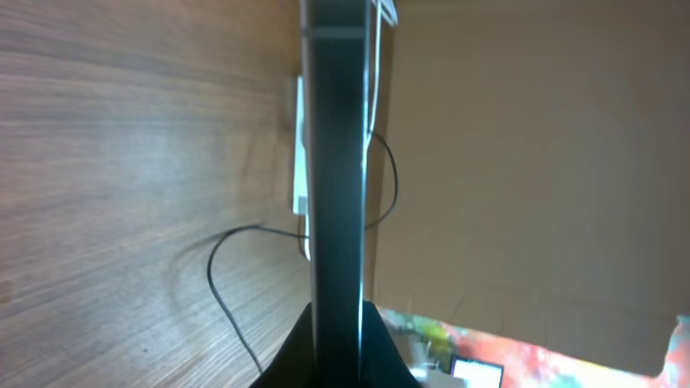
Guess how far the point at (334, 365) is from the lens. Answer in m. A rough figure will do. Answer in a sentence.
The point at (334, 365) sits about 0.07 meters away.
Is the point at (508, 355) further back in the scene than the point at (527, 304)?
yep
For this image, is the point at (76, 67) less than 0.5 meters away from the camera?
yep
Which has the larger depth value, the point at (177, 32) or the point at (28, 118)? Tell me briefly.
The point at (177, 32), by depth.
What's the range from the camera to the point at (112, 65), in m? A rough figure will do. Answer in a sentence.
Its depth is about 0.27 meters.
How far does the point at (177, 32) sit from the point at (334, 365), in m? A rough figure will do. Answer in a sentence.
They're about 0.34 meters apart.
